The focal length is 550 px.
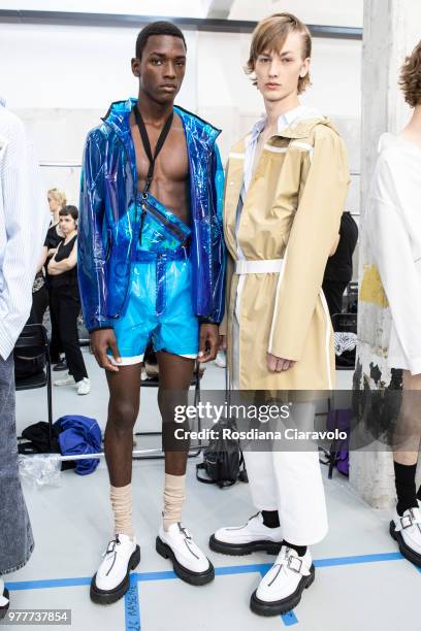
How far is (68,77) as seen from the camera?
282 inches

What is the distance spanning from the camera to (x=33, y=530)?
7.74 feet

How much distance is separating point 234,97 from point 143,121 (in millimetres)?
5996

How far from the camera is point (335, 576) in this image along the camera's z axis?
2.00m

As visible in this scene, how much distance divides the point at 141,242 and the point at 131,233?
0.06 m

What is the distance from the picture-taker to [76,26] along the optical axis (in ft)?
23.2

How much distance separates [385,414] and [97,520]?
1.35 metres

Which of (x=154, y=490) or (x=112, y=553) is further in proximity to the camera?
(x=154, y=490)

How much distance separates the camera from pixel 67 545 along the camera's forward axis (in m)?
2.23

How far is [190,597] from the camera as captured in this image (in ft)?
6.16

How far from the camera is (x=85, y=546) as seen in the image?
2.22 m

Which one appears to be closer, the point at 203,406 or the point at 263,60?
the point at 263,60

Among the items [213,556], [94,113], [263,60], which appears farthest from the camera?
[94,113]

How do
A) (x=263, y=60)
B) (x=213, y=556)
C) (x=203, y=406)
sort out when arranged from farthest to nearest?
(x=203, y=406), (x=213, y=556), (x=263, y=60)

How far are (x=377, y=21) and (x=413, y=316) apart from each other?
1363 mm

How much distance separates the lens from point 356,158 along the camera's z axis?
761 cm

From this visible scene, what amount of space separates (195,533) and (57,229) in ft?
14.2

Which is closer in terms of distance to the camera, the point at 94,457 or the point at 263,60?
the point at 263,60

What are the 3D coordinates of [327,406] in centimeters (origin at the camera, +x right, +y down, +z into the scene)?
(68, 53, 321)

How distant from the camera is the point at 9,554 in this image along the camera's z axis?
1593 mm

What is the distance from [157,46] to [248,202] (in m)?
0.58

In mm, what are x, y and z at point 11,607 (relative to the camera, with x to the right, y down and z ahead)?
(-650, 957, 1814)

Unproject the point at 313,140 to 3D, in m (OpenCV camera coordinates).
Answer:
(0.31, -0.52, 1.65)
